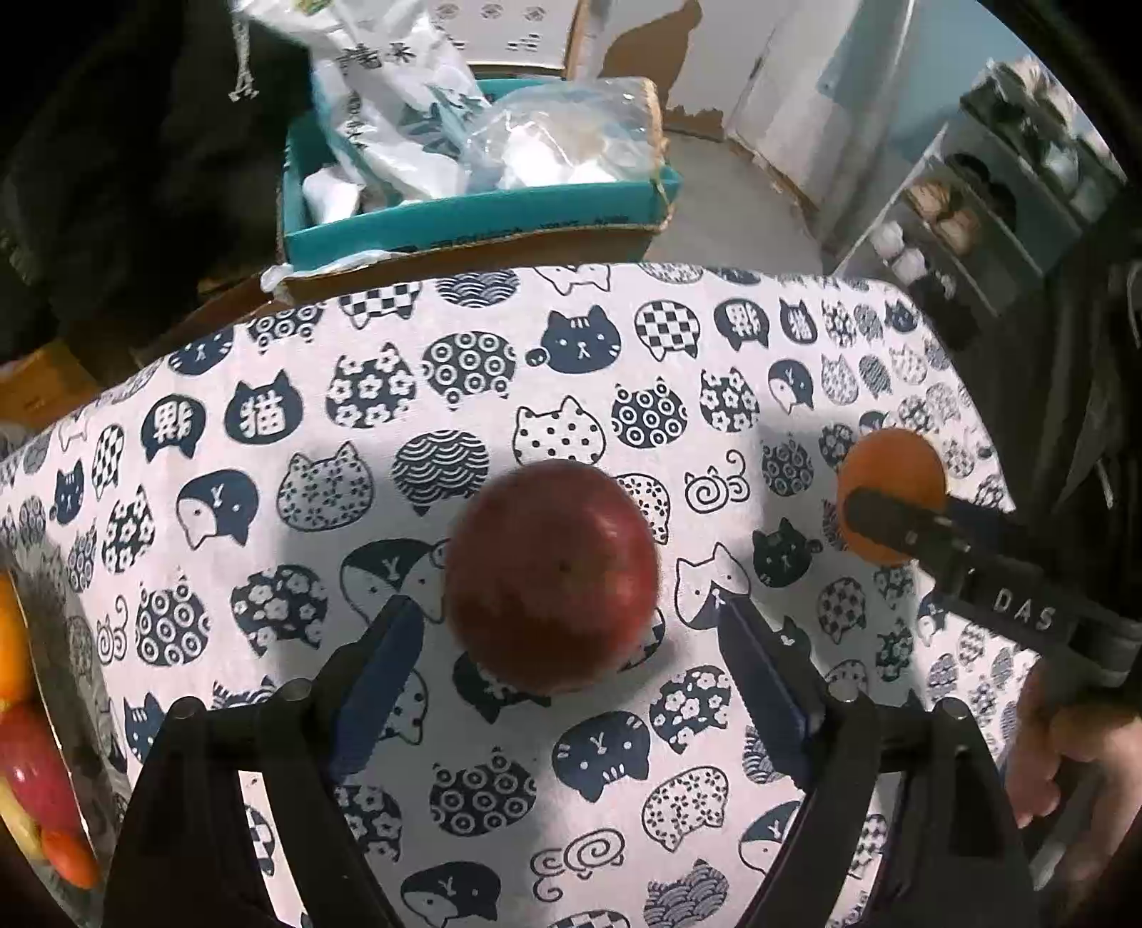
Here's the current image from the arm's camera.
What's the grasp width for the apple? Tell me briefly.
roughly 6.5 cm
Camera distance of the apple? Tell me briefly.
Close to 11.5 cm.
